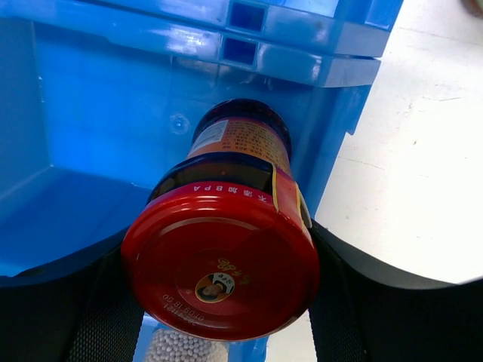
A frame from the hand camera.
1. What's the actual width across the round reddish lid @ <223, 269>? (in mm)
About 61 millimetres.
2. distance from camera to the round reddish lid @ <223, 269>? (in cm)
Looks like 9.3 centimetres.
